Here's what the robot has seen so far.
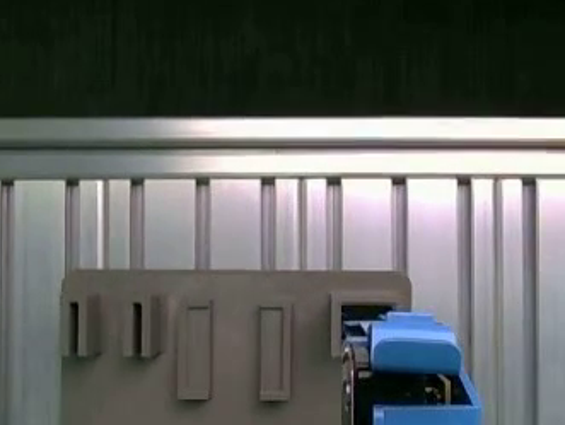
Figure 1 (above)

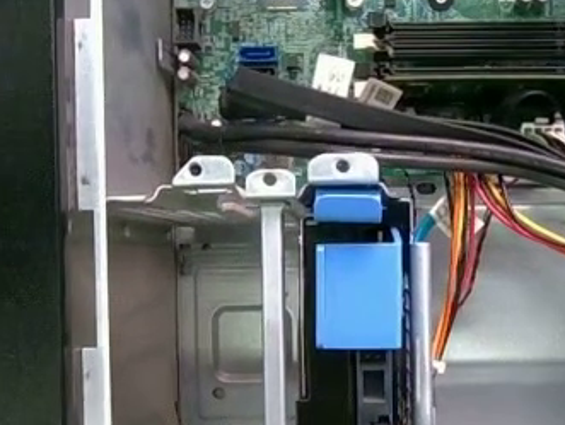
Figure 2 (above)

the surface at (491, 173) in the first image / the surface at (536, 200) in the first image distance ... 3.3 cm
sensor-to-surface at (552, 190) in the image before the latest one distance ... 40.0 cm
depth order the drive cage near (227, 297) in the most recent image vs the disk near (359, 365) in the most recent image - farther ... the drive cage
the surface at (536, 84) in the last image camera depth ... 27.2 cm
